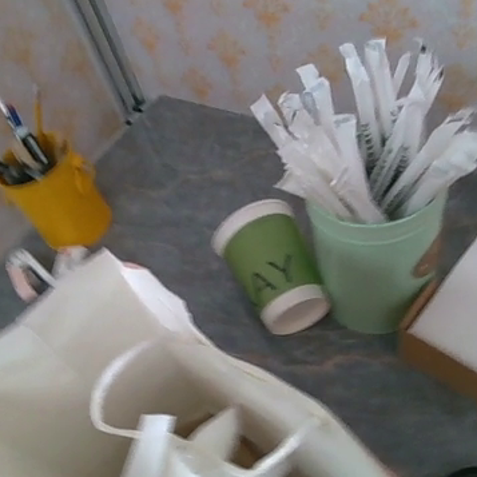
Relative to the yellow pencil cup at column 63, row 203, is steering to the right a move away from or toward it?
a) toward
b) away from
b

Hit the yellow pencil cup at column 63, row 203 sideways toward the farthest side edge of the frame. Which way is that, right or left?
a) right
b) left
a

